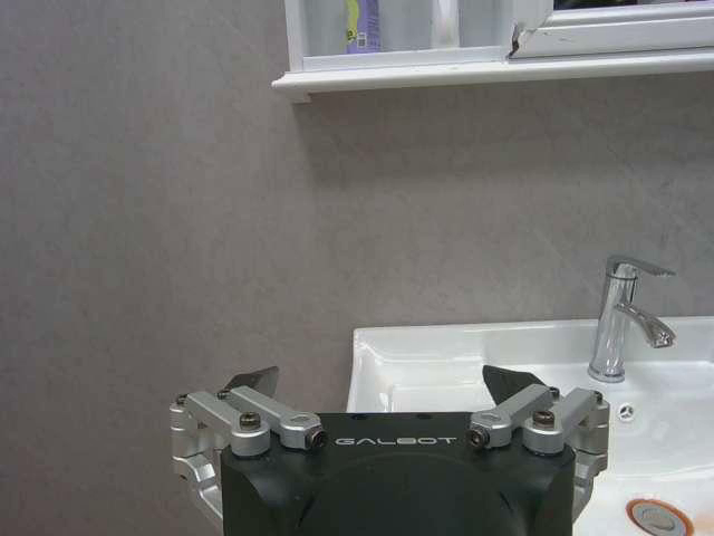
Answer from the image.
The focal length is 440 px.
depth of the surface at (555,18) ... 20.4 in.
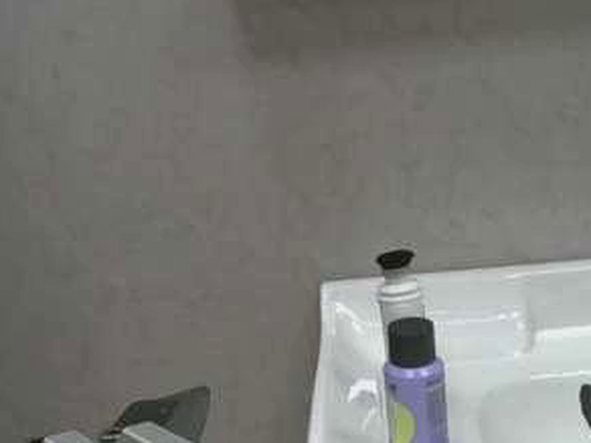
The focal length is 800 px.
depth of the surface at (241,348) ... 35.2 in.
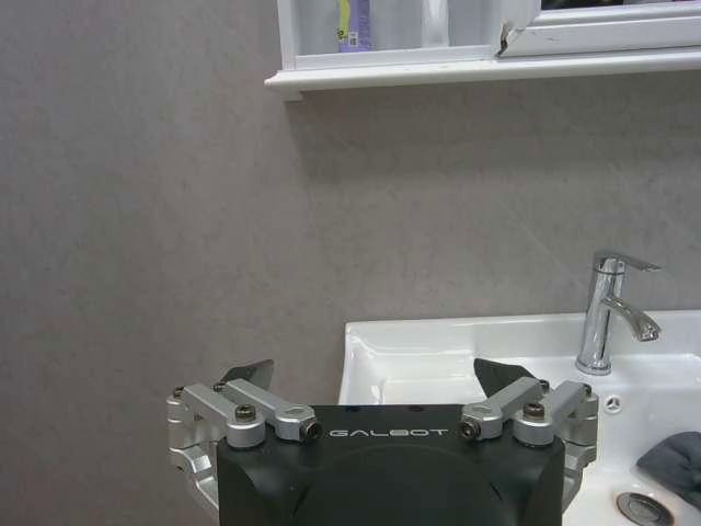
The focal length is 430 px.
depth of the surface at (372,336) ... 28.3 in.
